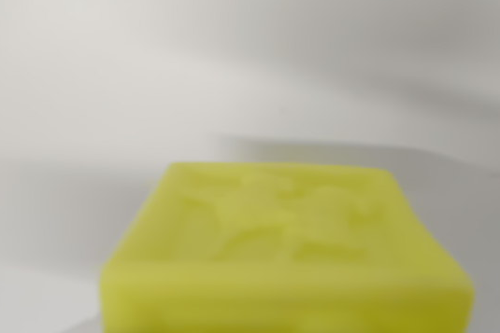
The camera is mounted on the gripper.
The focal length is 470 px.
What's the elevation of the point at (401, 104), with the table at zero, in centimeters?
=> 0.0 cm.
